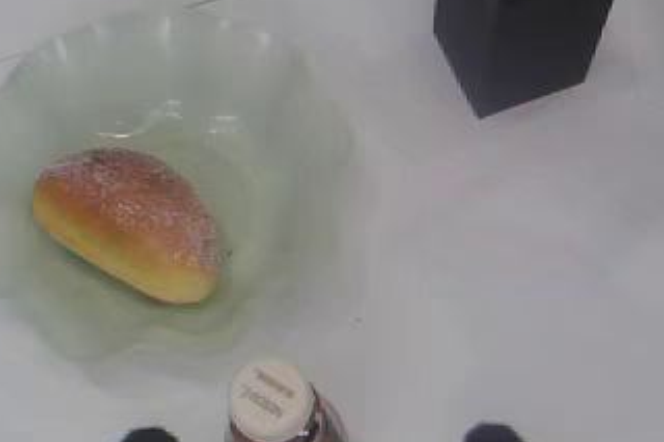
how long the oval golden-brown bread near [113, 204] is?
Options: 11 cm | 7 cm | 17 cm
11 cm
Width across the oval golden-brown bread near [113, 204], please.
Options: 11 cm | 6 cm
6 cm
How long would a straight line from the oval golden-brown bread near [113, 204] to the white cap near [272, 399] be?
Options: 70 cm | 37 cm | 19 cm
19 cm
From the camera's point of view, is the oval golden-brown bread near [113, 204] or the white cap near [272, 399] farther away?
Options: the white cap | the oval golden-brown bread
the oval golden-brown bread
